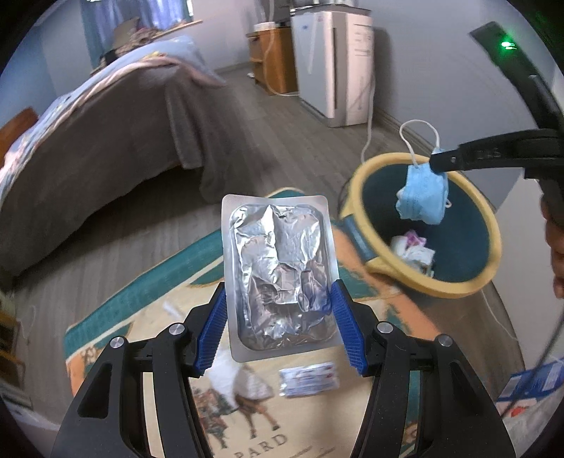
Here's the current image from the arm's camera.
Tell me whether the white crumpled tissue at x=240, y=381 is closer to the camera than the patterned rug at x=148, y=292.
yep
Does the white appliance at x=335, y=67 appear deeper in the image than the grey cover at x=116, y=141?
yep
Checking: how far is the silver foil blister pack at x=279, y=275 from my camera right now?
11.3 centimetres
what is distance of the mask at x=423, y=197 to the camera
16.8 centimetres
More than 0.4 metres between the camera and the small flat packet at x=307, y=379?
nope
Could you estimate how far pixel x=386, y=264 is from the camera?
21.6 centimetres
